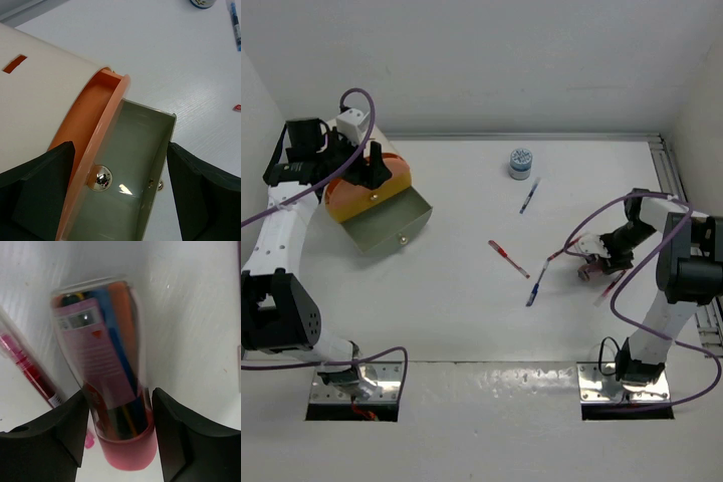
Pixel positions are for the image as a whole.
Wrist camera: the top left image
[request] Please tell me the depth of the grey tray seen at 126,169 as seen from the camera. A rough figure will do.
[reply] 38 centimeters.
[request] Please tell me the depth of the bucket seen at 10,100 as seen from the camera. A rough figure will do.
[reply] 15 centimeters.
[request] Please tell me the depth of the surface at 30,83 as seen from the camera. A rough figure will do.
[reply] 15 centimeters.
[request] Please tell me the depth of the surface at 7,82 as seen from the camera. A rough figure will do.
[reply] 15 centimeters.
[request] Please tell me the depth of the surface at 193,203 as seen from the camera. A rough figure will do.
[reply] 9 centimeters.
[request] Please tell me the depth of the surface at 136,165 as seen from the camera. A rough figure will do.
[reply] 38 centimeters.
